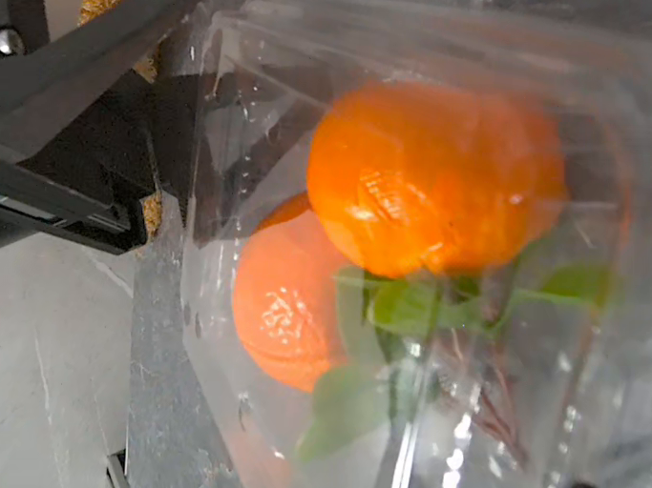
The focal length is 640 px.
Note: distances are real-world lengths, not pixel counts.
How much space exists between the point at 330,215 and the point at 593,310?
0.228 feet

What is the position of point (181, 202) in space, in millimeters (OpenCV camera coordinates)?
(-59, -16, 252)

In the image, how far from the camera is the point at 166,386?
0.499m

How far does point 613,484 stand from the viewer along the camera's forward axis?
0.173 metres

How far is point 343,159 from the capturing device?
0.524 ft

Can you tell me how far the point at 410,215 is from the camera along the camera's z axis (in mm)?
153

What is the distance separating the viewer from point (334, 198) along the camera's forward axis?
0.530 feet

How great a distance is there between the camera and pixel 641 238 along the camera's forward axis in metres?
0.162

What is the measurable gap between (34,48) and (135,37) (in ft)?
0.090

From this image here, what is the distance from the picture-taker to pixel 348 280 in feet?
0.570

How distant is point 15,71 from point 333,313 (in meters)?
0.100

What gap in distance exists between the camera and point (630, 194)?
16.3 centimetres

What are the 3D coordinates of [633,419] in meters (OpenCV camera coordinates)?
(0.071, 0.037, 0.168)

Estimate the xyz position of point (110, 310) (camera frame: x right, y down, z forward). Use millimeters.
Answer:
(-225, 62, 653)

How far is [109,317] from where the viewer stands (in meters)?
0.654
